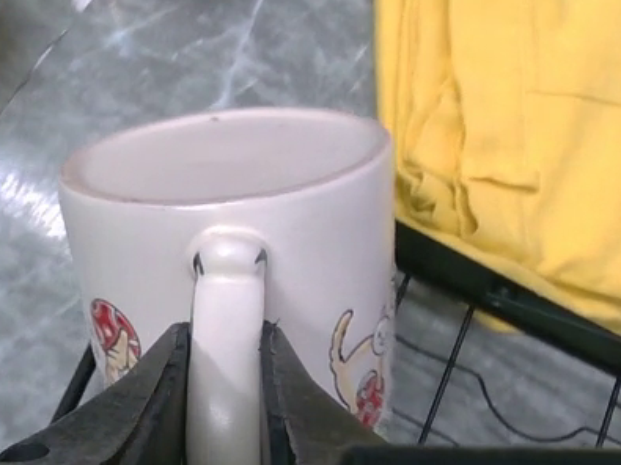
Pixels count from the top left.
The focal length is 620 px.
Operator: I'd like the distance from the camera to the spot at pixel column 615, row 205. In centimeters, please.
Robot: 34.8 cm
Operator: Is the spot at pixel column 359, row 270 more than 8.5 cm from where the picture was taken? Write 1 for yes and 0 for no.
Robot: 1
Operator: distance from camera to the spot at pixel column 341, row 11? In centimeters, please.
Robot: 36.5 cm
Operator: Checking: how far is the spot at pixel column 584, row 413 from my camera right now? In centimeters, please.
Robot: 35.4 cm
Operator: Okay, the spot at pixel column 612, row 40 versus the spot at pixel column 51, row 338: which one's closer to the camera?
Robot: the spot at pixel column 51, row 338
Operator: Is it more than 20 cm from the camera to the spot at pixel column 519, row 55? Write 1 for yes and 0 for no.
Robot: 1
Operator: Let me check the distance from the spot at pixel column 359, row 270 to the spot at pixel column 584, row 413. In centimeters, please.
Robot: 25.0 cm
